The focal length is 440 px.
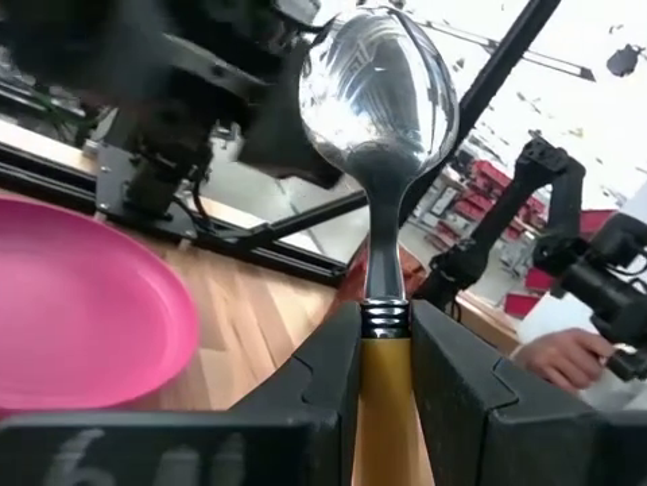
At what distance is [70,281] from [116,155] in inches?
11.57

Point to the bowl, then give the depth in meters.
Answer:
[42,304], 0.383 meters

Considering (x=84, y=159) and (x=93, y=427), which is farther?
(x=84, y=159)

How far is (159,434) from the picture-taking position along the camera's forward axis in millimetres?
35

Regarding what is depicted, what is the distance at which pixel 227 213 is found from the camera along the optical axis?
2.465 feet

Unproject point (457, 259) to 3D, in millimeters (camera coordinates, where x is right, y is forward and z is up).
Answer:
(277, 886, -35)

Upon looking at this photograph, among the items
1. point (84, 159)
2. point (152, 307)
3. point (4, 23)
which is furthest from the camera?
point (84, 159)

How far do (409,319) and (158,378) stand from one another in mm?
306

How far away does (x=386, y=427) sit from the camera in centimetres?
9.5

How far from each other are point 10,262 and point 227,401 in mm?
230

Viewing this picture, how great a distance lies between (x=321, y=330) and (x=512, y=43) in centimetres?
69.0

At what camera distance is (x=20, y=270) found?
0.40 m

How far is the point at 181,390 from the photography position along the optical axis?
1.274ft

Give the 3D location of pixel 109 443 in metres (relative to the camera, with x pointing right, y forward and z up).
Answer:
(-0.017, 0.036, -0.016)

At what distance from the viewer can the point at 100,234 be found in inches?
18.18

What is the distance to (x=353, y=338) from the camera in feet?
0.27

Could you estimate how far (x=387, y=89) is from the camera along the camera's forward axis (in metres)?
0.11

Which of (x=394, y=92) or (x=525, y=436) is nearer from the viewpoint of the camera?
(x=525, y=436)
